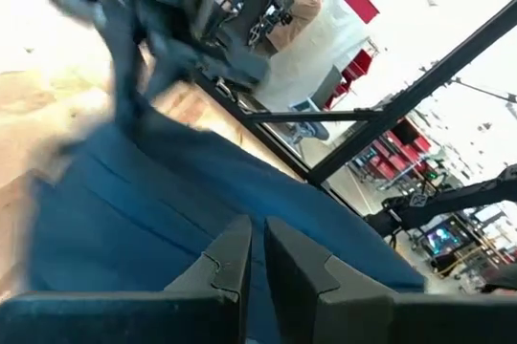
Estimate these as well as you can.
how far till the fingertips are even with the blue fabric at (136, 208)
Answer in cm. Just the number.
13.7
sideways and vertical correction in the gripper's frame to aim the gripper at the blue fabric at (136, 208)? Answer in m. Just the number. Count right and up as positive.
[-0.087, -0.059]
